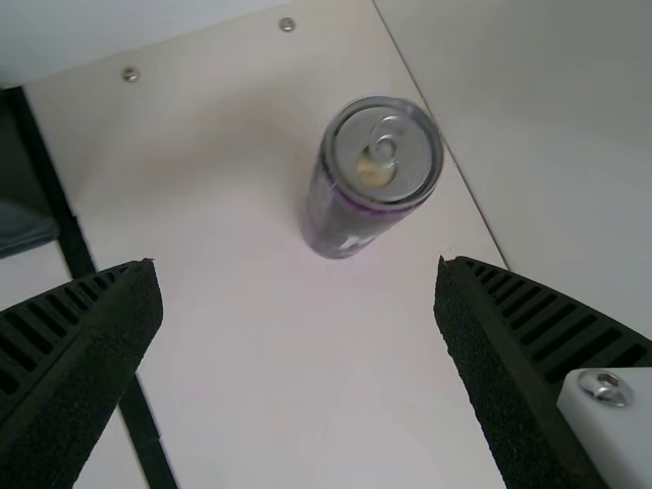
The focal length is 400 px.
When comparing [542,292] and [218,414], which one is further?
[218,414]

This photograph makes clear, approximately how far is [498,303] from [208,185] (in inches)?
10.10

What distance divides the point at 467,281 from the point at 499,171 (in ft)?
0.797

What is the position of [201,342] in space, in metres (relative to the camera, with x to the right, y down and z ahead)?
(-0.090, 0.071, 0.287)

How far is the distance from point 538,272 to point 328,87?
0.225 meters

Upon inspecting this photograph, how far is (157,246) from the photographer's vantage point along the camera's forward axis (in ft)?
0.964

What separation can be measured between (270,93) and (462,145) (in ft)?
0.529

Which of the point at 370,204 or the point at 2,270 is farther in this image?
the point at 2,270

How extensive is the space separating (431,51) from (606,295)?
227mm

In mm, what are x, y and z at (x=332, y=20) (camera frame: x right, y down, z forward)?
(5, -190, 339)

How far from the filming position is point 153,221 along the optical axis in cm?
29.6

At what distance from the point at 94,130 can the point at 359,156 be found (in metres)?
0.236

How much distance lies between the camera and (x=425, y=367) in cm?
30.4

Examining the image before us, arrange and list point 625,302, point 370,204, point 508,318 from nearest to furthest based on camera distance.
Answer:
point 508,318 → point 370,204 → point 625,302

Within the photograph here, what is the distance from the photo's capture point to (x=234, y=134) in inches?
12.36

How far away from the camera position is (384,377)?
0.299 meters

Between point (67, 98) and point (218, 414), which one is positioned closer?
point (218, 414)

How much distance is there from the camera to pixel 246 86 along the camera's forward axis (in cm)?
32.1

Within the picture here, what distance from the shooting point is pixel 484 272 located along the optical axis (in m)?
0.102

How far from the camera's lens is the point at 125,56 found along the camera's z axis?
313mm

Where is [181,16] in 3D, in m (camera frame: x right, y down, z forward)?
(-0.112, -0.175, 0.305)

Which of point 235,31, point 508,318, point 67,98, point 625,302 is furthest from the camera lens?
point 235,31

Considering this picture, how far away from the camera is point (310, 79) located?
32.9 centimetres
